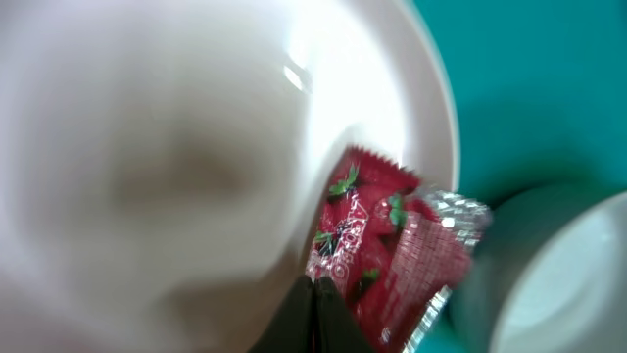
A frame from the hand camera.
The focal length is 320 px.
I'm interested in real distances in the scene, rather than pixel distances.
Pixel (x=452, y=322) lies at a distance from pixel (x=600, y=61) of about 13.9 centimetres.
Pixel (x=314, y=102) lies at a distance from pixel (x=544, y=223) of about 9.6 centimetres.
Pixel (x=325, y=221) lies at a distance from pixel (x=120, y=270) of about 8.4 centimetres.
